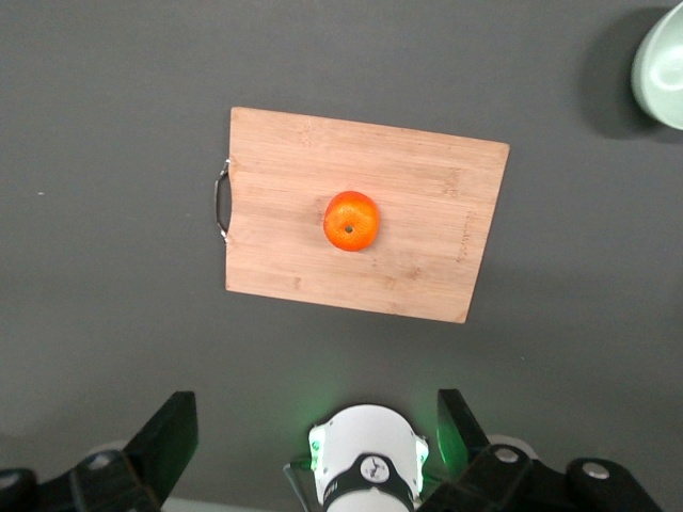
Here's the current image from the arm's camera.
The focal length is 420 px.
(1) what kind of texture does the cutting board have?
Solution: it has a light wood grain with faint streaks running along it.
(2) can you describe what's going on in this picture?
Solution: a wooden cutting board with a metal handle lies on a plain surface, with a round orange fruit on it. part of a pale bowl shows in the top right corner, and black gripper parts and a white device with green lights are along the bottom edge.
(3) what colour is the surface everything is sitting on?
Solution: it's a dark grey.
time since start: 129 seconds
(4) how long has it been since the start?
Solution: 129 seconds
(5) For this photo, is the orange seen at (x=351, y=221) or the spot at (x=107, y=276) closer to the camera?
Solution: Of the orange seen at (x=351, y=221) and the spot at (x=107, y=276), the camera is closer to the orange seen at (x=351, y=221).
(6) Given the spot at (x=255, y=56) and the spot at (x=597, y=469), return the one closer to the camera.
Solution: When the spot at (x=255, y=56) and the spot at (x=597, y=469) are compared by distance to the camera, the closer is the spot at (x=597, y=469).
